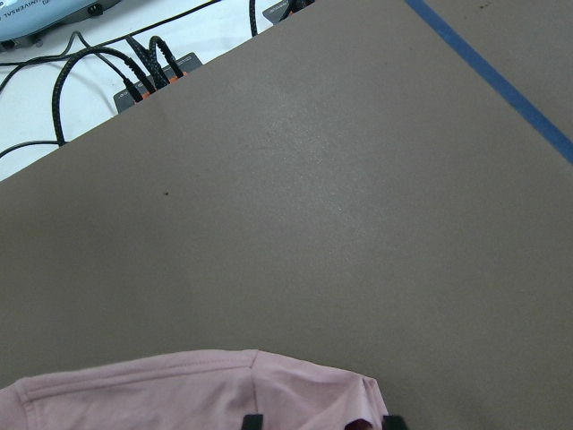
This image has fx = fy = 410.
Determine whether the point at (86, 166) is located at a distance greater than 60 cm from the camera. no
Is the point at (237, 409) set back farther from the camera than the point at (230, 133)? no
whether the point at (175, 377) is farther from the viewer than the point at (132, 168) no
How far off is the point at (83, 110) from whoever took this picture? 44.1 cm
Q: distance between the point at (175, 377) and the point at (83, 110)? 33.6 cm
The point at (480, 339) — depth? 20.8 cm
